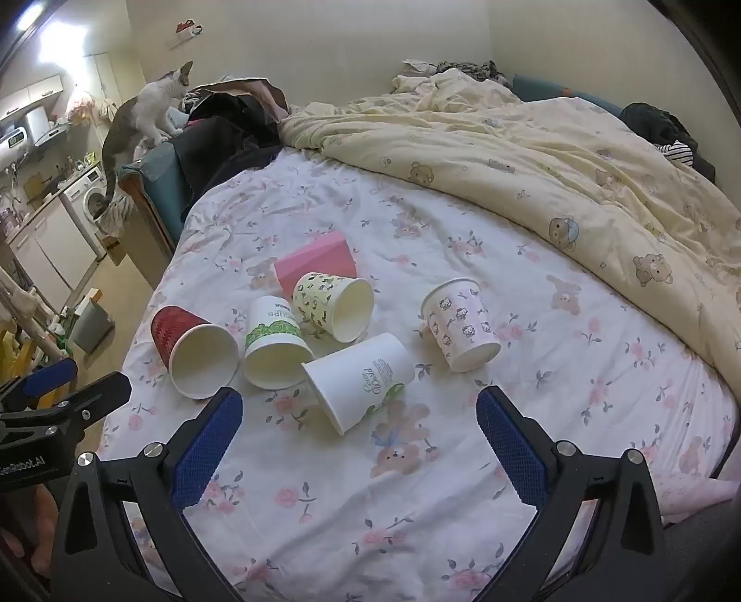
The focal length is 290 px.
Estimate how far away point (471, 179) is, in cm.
42.0
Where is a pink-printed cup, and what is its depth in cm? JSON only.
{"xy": [454, 310], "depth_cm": 25.2}
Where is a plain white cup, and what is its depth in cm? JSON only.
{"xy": [351, 381], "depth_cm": 21.5}
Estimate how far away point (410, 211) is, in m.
0.471
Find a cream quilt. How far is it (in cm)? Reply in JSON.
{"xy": [559, 166], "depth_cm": 42.1}
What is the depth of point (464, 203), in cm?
45.3
